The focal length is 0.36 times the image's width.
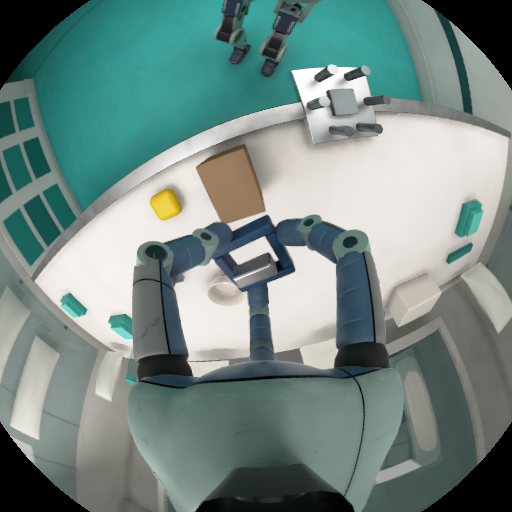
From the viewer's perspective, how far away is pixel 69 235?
0.315m

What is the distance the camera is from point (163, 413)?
2.6 centimetres

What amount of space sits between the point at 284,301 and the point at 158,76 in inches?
54.74

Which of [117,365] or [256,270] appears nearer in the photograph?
[256,270]

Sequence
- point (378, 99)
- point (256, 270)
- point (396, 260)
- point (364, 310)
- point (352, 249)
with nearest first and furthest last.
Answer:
point (364, 310), point (352, 249), point (256, 270), point (378, 99), point (396, 260)

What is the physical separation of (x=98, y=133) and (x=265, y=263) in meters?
1.565

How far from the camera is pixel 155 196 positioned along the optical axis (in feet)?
0.926

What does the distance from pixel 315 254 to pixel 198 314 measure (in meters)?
0.395

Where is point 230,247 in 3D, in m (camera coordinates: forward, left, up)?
(0.124, 0.017, 0.006)

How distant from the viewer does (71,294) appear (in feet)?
1.621

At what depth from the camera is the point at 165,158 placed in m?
0.249

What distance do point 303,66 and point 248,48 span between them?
1.107 ft

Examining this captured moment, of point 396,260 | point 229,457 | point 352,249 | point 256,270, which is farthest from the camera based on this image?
point 396,260

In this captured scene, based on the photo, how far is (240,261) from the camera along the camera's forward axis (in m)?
0.412

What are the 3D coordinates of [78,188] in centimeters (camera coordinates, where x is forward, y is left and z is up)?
(96.9, 151.9, 57.8)

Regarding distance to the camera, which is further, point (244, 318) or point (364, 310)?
point (244, 318)

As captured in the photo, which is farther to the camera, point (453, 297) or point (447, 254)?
point (453, 297)

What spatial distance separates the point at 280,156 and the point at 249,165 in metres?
0.104

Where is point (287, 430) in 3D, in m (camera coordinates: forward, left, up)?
(0.017, -0.004, -0.025)

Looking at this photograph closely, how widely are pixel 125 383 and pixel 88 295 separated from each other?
124.4cm

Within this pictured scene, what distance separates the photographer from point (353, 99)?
17.7 centimetres

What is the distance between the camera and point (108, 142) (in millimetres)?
817

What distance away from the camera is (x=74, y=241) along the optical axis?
13.57 inches
